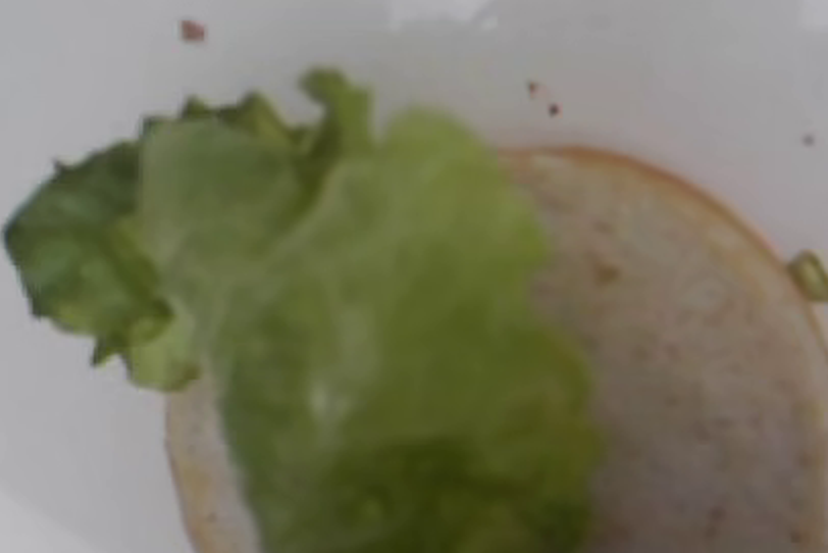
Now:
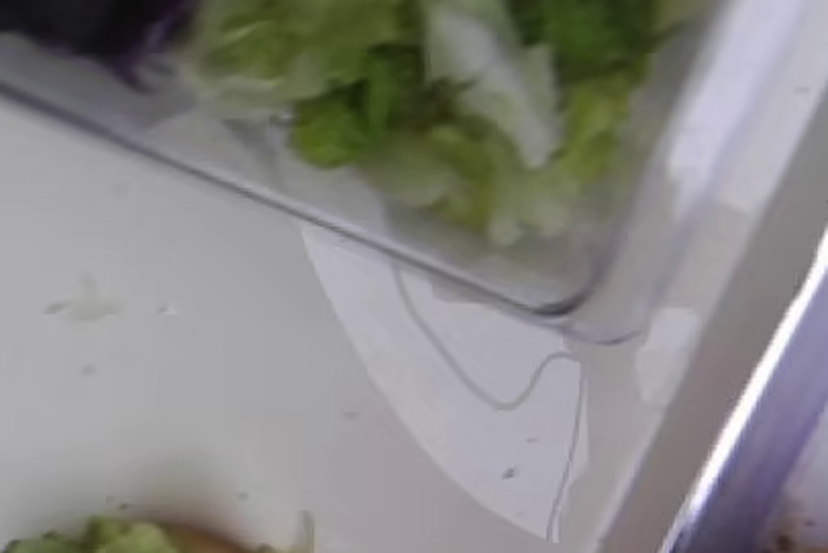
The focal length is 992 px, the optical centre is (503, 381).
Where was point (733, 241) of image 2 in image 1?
out of view
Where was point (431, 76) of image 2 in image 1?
out of view
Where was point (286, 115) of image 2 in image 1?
out of view
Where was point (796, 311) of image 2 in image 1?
out of view
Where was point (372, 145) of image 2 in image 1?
out of view
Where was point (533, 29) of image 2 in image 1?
out of view
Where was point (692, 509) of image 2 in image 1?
out of view
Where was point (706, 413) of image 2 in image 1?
out of view
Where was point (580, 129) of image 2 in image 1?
out of view
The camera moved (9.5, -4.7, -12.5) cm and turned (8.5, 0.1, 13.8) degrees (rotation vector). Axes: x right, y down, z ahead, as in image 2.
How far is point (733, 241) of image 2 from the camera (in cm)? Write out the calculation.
Same point in image 1: out of view, so can't triangulate
Depth ≈ 22.0 cm
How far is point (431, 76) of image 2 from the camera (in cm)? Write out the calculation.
Same point in image 1: out of view, so can't triangulate
Depth ≈ 18.3 cm
